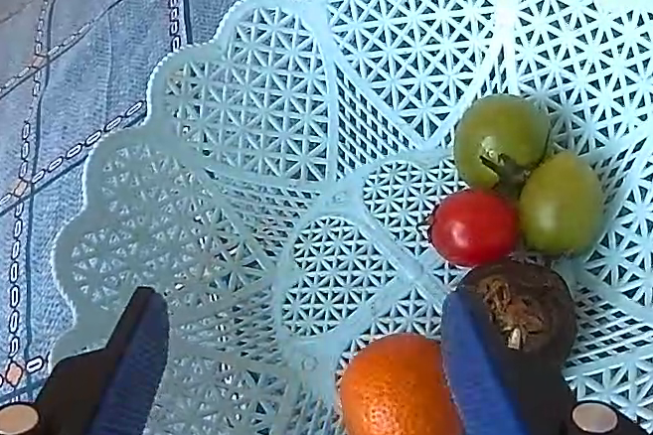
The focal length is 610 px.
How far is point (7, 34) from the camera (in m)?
0.502
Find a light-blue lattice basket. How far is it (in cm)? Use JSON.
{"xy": [275, 185], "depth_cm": 23.8}
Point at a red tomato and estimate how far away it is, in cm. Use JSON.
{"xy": [474, 225], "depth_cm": 17.9}
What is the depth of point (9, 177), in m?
0.370
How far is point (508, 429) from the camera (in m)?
0.077
